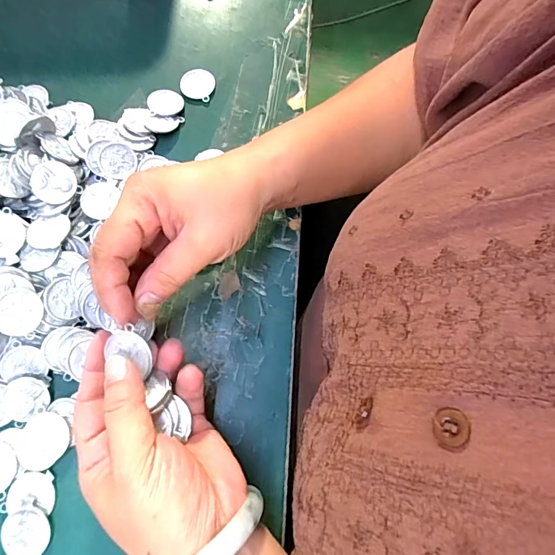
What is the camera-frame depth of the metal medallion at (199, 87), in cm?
36.3
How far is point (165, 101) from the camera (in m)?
0.35
